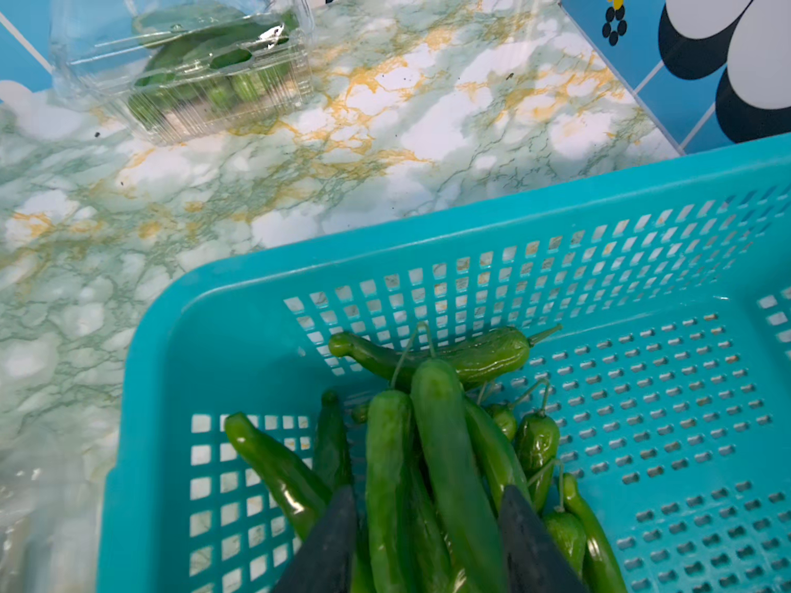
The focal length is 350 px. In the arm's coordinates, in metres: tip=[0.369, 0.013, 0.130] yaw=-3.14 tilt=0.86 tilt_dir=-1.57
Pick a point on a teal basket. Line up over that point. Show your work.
Teal basket: at (710, 216)
Spot straight below the gripper: (418, 494)
Gap right in the picture: about 0.135 m
Gap up in the picture: about 0.110 m
Picture right, in the arm's axes = (cos(yaw), sin(yaw)) = (cos(-3.14), sin(-3.14)) = (-1.000, -0.002)
Picture up, in the arm's axes = (-sin(yaw), cos(yaw)) = (0.002, -1.000)
Move = gap right * picture right + gap up * picture up = 0.135 * (-1.000, -0.002) + 0.110 * (0.002, -1.000) = (-0.135, -0.110) m
Goal = tip + move = (0.369, 0.013) + (-0.135, -0.110) = (0.234, -0.097) m
Length of the move = sqrt((-0.135)^2 + (-0.110)^2) = 0.174 m
Lined up already (within 0.02 m)? 0.174 >= 0.02, so no
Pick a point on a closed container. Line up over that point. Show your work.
Closed container: at (201, 70)
Spot straight below the gripper: (418, 494)
Gap right in the picture: about -0.164 m
Gap up in the picture: about 0.260 m
Picture right, in the arm's axes = (cos(yaw), sin(yaw)) = (cos(-3.14), sin(-3.14)) = (-1.000, -0.002)
Picture up, in the arm's axes = (-sin(yaw), cos(yaw)) = (0.002, -1.000)
Move = gap right * picture right + gap up * picture up = -0.164 * (-1.000, -0.002) + 0.260 * (0.002, -1.000) = (0.165, -0.260) m
Goal = tip + move = (0.369, 0.013) + (0.165, -0.260) = (0.534, -0.247) m
Length of the move = sqrt(0.165^2 + (-0.260)^2) = 0.308 m
Lined up already (within 0.02 m)? 0.308 >= 0.02, so no
